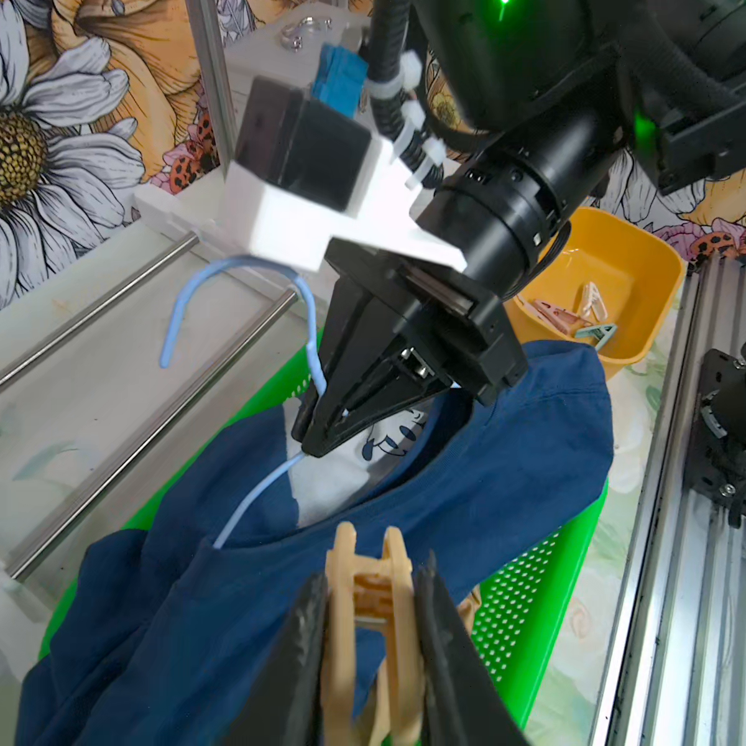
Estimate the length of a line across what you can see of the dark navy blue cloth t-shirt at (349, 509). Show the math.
Real size ≈ 41.4 cm
Endpoints: (21, 700), (600, 365)
Size in pixels = √((600 - 21)² + (700 - 365)²) = 669 px
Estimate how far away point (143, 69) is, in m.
0.52
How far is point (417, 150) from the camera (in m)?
0.15
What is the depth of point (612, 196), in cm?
68.9
